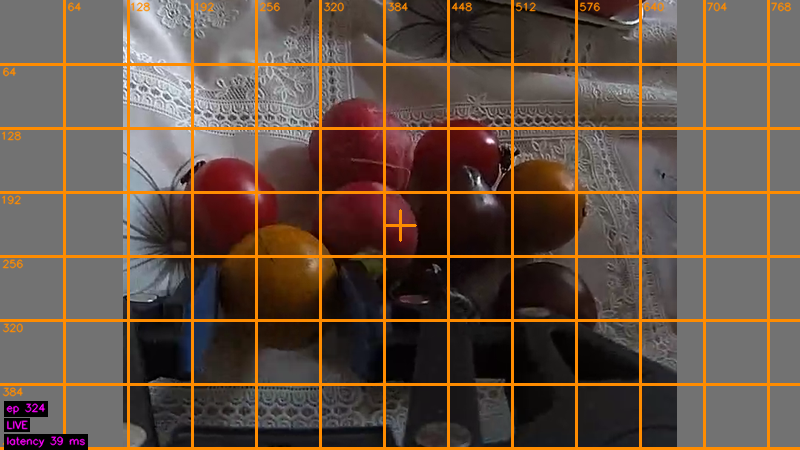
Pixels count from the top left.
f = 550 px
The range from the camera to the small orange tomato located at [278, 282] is 146 millimeters.
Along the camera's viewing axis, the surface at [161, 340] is 95 millimeters out.
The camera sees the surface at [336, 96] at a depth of 249 millimeters.
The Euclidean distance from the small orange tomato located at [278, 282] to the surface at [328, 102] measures 123 millimeters.
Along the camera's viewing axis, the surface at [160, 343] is 95 millimeters out.
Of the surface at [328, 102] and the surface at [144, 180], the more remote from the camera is the surface at [328, 102].
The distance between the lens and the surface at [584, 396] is 74 millimeters.
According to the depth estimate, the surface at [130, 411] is 65 millimeters from the camera.
